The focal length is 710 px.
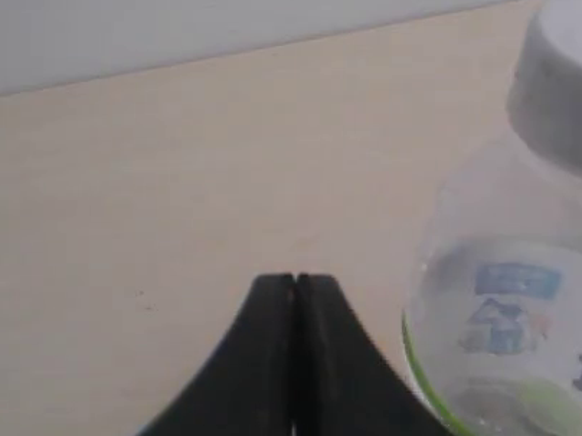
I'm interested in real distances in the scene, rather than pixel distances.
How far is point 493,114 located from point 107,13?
27.4 cm

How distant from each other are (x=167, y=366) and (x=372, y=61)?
0.958 feet

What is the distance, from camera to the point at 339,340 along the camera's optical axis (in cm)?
9.0

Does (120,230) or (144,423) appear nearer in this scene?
(144,423)

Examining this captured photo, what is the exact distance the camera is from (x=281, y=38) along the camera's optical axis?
540mm

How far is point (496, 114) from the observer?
1.572ft

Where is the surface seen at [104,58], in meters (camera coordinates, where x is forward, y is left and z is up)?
(0.503, 0.135, 0.115)

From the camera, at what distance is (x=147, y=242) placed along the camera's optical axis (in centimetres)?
39.1

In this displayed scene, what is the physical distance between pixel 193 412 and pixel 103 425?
0.259 m

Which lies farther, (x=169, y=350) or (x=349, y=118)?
(x=349, y=118)

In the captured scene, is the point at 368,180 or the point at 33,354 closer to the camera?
the point at 33,354

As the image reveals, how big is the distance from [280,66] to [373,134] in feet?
0.345

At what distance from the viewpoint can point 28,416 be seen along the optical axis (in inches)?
12.49

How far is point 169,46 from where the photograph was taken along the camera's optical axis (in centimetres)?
51.4

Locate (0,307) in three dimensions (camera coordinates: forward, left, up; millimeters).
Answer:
(360, 143, -43)

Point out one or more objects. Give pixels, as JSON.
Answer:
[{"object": "bottle", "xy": [571, 360]}]

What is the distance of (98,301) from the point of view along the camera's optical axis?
0.362m

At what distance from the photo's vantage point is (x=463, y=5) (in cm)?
57.8
